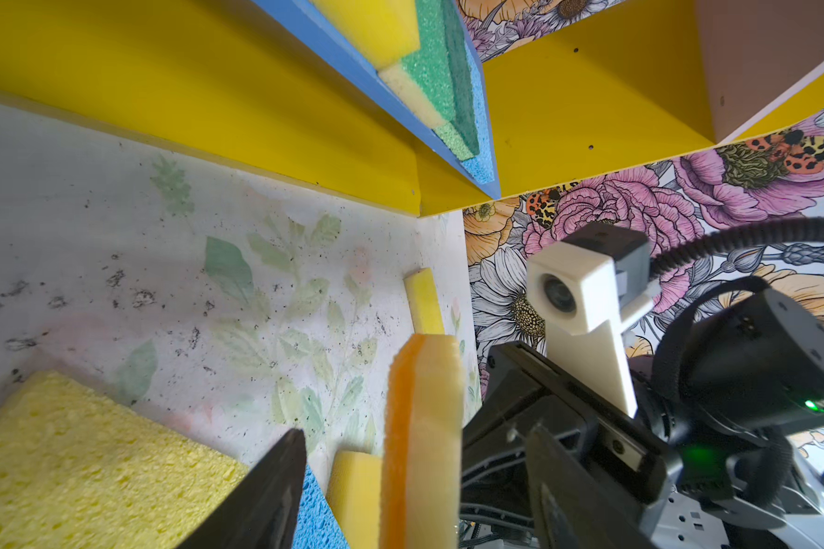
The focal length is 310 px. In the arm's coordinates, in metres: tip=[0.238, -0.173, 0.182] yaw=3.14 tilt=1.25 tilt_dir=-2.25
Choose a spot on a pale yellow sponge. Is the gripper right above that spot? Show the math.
Pale yellow sponge: at (99, 485)
Spot straight below the gripper: (141, 430)
Gap right in the picture ≈ -0.011 m
Gap up in the picture ≈ -0.021 m
Picture right, in the arm's axes = (cos(yaw), sin(yaw)) = (cos(3.14), sin(3.14)) = (-1.000, 0.002)
Picture up, in the arm's axes = (-sin(yaw), cos(yaw)) = (-0.002, -1.000)
Move = gap right · picture right + gap up · picture up = -0.011 · (-1.000, 0.002) + (-0.021) · (-0.002, -1.000) = (0.011, 0.021) m
New position = tip + move = (0.238, -0.173) + (0.011, 0.021) = (0.249, -0.152) m
Distance to move = √(0.011² + 0.021²) = 0.024 m
Lined up (within 0.02 m)? 0.024 ≥ 0.02, so no
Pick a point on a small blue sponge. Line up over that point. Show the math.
Small blue sponge: at (319, 539)
Spot straight below the gripper: (141, 430)
Gap right in the picture ≈ 0.128 m
Gap up in the picture ≈ -0.079 m
Picture right, in the arm's axes = (cos(yaw), sin(yaw)) = (cos(3.14), sin(3.14)) = (-1.000, 0.002)
Picture up, in the arm's axes = (-sin(yaw), cos(yaw)) = (-0.002, -1.000)
Move = gap right · picture right + gap up · picture up = 0.128 · (-1.000, 0.002) + (-0.079) · (-0.002, -1.000) = (-0.128, 0.079) m
New position = tip + move = (0.238, -0.173) + (-0.128, 0.079) = (0.110, -0.094) m
Distance to move = √((-0.128)² + 0.079²) = 0.150 m
Lined up to begin with (within 0.02 m)? 0.150 ≥ 0.02, so no
